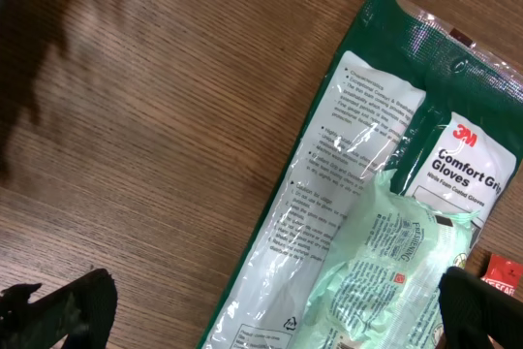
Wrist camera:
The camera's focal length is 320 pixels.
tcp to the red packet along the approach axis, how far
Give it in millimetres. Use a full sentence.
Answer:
Along the tool axis, the red packet sits beyond the tool tip by 82 mm.
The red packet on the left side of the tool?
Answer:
no
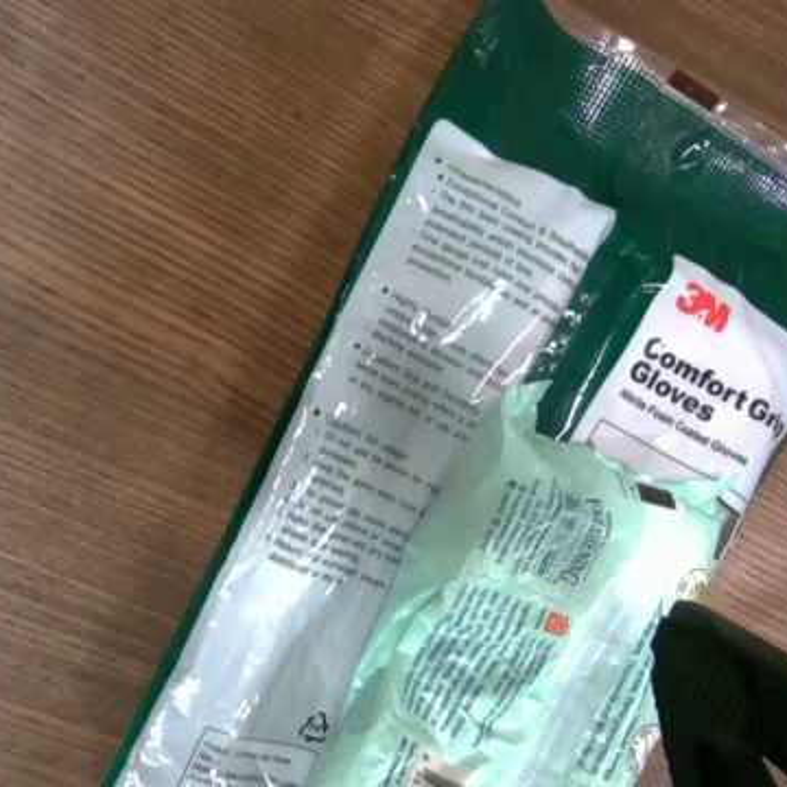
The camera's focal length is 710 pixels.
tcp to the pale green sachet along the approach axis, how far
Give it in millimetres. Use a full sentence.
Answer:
Along the tool axis, the pale green sachet sits beyond the tool tip by 50 mm.
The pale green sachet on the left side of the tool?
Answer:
no
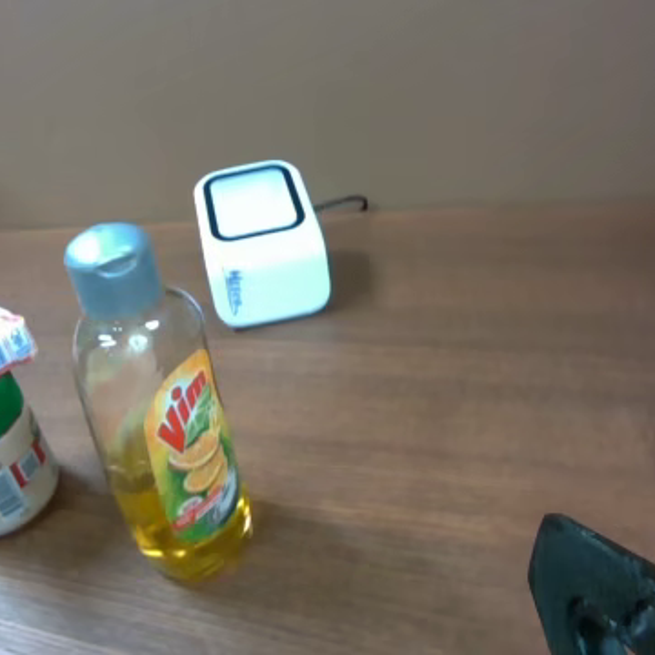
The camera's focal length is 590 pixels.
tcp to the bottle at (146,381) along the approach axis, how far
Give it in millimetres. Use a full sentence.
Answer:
Along the tool axis, the bottle at (146,381) sits beyond the tool tip by 118 mm.
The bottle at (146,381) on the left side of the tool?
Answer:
yes
